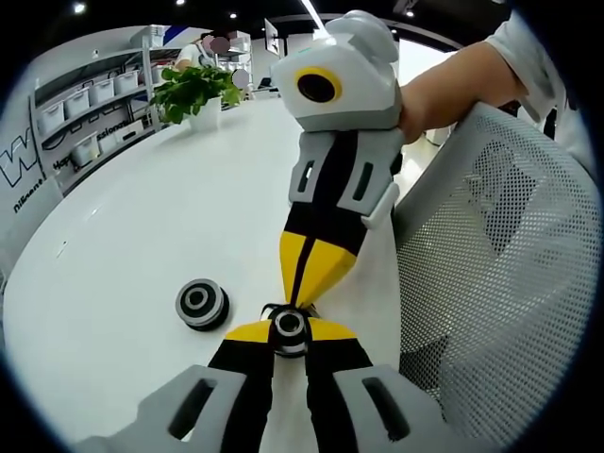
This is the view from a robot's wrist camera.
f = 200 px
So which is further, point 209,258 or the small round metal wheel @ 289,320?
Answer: Point 209,258.
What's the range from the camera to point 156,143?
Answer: 0.650 m.
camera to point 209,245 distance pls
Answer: 0.201 m.
